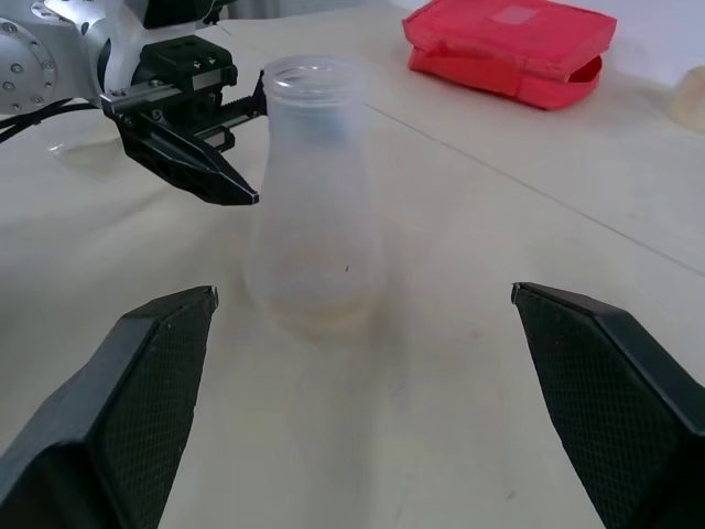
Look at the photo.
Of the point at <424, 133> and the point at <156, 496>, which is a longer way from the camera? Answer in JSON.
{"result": "point at <424, 133>"}
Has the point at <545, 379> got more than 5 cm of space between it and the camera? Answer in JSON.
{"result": true}
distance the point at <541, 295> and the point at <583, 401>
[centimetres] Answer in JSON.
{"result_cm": 2.5}
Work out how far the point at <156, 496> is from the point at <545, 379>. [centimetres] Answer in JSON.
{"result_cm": 7.5}
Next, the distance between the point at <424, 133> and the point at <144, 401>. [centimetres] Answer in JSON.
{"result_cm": 44.3}
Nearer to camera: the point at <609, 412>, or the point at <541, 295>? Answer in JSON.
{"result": "point at <609, 412>"}
